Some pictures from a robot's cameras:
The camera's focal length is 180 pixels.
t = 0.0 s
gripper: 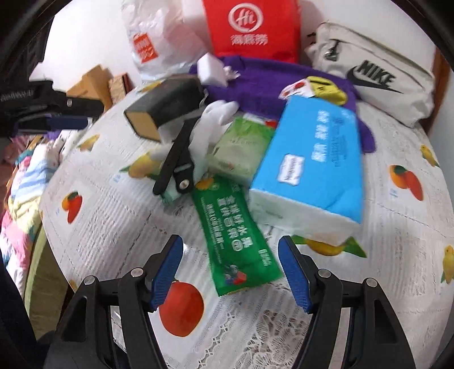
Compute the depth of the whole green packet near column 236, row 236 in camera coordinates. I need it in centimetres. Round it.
I'd estimate 15 centimeters.
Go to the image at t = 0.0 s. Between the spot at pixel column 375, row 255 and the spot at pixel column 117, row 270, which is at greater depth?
Probably the spot at pixel column 117, row 270.
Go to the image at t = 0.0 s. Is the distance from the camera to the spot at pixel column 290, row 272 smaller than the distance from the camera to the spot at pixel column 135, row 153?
yep
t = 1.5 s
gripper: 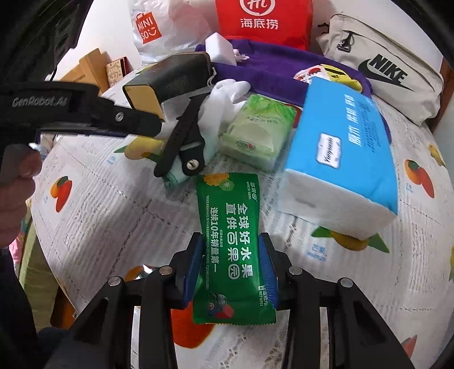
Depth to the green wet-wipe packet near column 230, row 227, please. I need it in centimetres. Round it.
12 centimeters.
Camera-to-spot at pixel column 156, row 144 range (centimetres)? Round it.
It's about 19 centimeters away.
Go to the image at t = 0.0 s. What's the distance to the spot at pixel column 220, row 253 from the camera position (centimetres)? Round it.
The spot at pixel column 220, row 253 sits about 14 centimeters away.
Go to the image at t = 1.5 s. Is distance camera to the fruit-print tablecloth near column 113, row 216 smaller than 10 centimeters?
nope
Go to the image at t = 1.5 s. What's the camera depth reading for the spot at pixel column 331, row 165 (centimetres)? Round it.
Approximately 9 centimeters.
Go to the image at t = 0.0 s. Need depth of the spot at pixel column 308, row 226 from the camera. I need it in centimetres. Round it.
Estimated at 13 centimeters.
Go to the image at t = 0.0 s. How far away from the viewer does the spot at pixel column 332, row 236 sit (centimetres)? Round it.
Approximately 13 centimeters.
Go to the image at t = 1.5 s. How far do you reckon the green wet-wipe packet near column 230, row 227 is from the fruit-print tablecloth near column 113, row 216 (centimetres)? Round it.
About 12 centimeters apart.
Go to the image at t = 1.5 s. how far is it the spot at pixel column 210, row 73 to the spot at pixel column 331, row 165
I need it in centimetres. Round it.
24 centimeters
